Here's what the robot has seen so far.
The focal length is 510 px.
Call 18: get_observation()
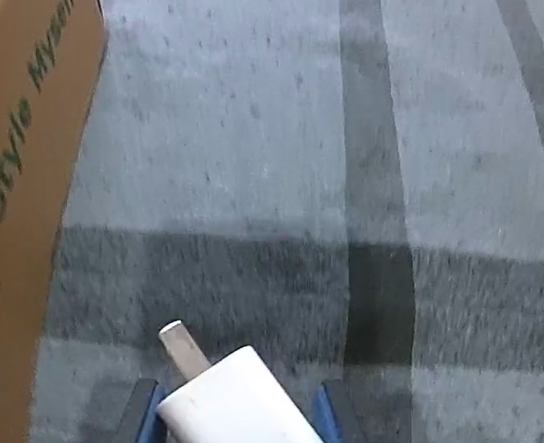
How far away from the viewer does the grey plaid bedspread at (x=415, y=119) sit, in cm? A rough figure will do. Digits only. 26
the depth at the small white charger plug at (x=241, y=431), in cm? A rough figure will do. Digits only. 10
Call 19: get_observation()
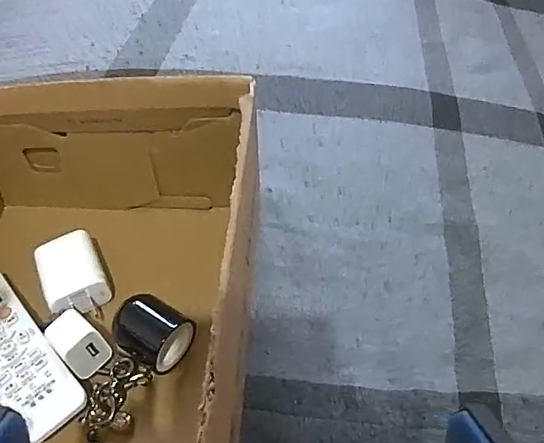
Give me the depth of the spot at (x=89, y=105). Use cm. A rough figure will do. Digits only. 30
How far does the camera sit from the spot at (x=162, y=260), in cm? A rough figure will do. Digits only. 34
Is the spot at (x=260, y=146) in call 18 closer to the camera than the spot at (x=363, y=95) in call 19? Yes.
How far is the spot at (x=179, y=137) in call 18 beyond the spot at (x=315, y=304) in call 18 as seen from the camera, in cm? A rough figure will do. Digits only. 4
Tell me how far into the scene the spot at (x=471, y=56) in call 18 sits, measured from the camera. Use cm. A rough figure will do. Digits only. 29
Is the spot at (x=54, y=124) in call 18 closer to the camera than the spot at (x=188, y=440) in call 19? Yes.
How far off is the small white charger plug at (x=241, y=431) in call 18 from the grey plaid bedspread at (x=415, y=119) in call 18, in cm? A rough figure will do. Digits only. 20
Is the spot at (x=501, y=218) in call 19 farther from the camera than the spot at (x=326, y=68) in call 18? Yes.
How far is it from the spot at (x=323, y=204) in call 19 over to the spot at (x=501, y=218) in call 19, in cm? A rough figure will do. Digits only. 14
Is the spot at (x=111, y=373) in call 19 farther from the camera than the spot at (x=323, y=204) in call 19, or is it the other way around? spot at (x=323, y=204) in call 19
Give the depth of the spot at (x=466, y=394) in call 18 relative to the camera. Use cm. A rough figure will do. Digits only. 19
